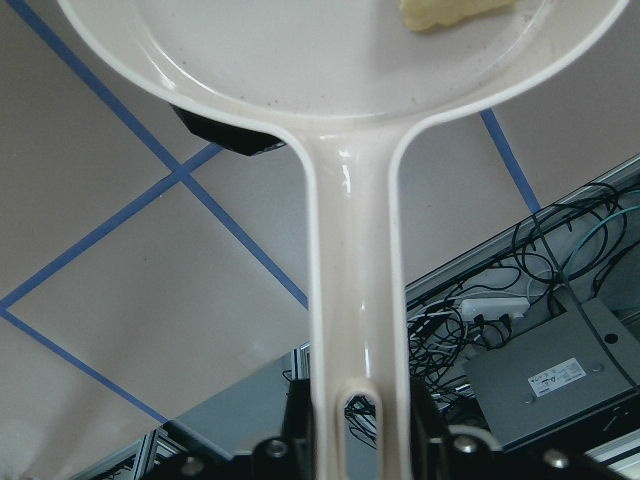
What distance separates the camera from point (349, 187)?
0.162m

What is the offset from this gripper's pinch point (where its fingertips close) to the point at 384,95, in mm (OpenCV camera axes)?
(15, -119, 36)

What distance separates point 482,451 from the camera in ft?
0.357

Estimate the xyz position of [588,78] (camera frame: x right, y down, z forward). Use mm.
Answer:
(235, -143, 408)

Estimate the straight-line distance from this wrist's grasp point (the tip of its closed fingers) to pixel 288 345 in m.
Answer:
0.436

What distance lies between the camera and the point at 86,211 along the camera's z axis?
447 millimetres

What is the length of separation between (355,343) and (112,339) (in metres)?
0.478

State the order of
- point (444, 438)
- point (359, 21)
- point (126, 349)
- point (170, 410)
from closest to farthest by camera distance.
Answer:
point (444, 438) → point (359, 21) → point (126, 349) → point (170, 410)

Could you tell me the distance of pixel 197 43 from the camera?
197mm

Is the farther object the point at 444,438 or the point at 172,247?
the point at 172,247

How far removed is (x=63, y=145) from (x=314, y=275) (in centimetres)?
35.6

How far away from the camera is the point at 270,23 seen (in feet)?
0.652

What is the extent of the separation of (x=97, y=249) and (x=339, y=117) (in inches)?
14.64

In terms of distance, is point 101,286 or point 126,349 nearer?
point 101,286

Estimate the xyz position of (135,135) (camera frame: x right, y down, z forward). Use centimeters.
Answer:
(-16.5, -9.3, 41.2)

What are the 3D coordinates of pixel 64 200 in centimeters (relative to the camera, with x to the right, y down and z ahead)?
(-24.3, -3.7, 43.8)

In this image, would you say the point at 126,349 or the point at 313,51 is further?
the point at 126,349

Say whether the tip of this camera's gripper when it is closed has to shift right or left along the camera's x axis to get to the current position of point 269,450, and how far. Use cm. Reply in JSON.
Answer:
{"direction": "left", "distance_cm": 2.4}

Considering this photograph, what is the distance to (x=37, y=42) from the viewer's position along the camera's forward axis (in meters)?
0.363

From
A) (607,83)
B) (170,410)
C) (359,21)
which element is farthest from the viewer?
(170,410)

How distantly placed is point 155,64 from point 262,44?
45 mm

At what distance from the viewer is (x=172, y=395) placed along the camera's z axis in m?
0.620

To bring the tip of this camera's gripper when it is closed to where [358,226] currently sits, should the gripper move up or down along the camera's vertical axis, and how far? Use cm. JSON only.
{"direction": "up", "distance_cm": 6.2}

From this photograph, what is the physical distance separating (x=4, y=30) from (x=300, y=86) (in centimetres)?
29.8

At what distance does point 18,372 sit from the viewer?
0.566 metres

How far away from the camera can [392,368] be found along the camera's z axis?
0.483 feet

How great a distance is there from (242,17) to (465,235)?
1.214 feet
